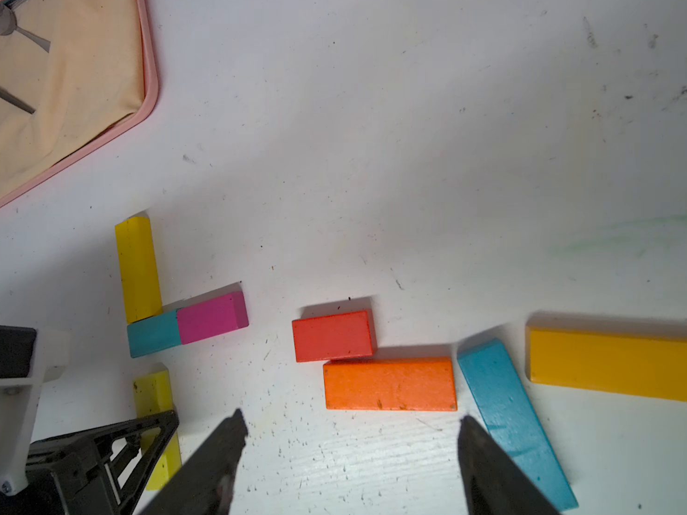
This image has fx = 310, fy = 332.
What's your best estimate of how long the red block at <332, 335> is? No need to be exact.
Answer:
around 0.06 meters
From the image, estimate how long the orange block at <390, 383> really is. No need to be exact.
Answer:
around 0.09 meters
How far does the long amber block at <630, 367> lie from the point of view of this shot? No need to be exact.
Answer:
around 0.17 meters
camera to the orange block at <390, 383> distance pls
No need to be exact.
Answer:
around 0.21 meters
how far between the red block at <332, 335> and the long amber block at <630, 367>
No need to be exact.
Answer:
around 0.17 meters
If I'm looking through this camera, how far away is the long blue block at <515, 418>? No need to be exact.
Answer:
around 0.19 meters
